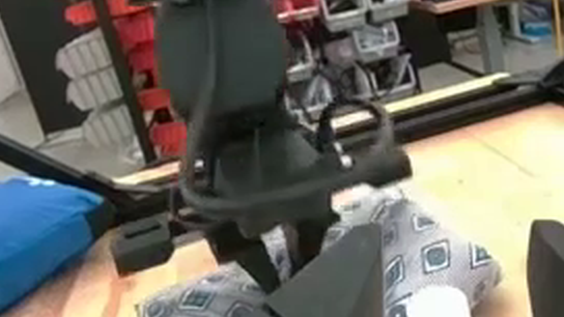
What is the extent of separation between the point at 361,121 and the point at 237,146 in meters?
0.48

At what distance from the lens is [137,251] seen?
1.321ft

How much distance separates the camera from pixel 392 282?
393 millimetres

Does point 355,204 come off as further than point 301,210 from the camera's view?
Yes

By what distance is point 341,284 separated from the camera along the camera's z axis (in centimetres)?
8.0

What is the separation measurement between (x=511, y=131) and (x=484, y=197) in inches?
6.72

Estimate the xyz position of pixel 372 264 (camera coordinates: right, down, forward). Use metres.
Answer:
(0.012, 0.014, 0.087)

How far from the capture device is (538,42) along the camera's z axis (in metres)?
3.91

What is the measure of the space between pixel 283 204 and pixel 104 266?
370mm

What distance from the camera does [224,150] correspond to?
36.8 centimetres

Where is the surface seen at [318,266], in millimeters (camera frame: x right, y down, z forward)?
(5, 14, 87)

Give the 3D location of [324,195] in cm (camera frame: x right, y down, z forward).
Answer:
(2.4, 2.0, 35.6)

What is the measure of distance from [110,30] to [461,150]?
8.166 ft

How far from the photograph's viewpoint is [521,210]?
53.5cm

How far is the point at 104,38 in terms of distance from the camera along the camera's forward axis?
297.8cm

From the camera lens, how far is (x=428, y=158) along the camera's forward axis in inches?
27.95

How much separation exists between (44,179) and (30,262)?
12.6 cm

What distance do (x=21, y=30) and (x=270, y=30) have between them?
4.71 metres

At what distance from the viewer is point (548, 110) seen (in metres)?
0.75
